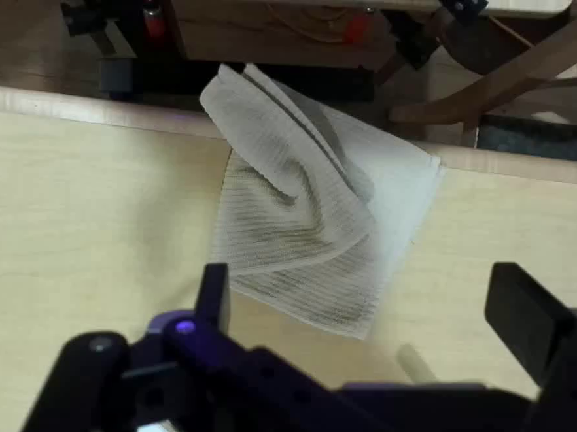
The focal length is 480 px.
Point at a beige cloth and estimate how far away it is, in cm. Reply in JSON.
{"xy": [331, 183], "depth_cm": 46.5}
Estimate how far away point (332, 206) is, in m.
0.468
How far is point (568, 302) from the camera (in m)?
0.535
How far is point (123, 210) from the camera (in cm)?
48.6
